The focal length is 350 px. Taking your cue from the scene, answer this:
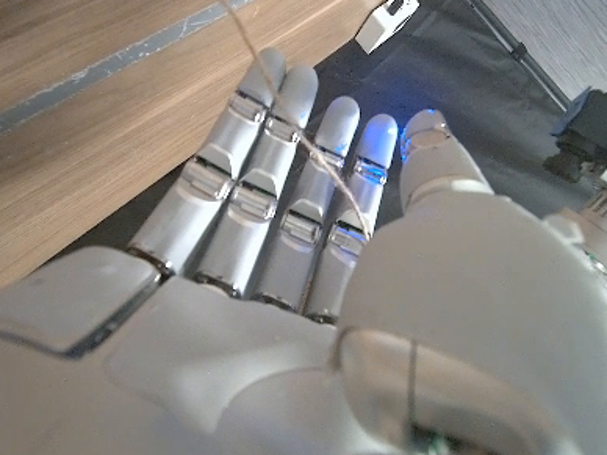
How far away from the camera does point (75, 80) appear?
0.240 meters

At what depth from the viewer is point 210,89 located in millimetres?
416

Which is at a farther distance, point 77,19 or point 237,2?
point 237,2

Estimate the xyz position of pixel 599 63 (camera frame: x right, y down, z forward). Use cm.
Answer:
(139.1, -71.6, 167.2)

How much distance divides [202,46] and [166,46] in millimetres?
51

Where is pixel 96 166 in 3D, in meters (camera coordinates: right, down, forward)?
(-0.213, -0.058, 0.349)

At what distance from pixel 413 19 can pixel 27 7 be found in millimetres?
841

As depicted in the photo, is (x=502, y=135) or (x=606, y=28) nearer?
(x=502, y=135)

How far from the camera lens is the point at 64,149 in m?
0.289

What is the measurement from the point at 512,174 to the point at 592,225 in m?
0.691

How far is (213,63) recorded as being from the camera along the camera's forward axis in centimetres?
37.1

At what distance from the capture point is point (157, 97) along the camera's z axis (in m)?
0.338

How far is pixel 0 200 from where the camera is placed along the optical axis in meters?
0.275

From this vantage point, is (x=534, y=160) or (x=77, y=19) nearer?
(x=77, y=19)

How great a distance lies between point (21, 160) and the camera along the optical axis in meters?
0.258

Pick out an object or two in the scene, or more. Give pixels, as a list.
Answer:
- thin string [324, 163]

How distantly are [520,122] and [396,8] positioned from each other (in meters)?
0.398

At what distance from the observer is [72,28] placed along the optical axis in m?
0.207
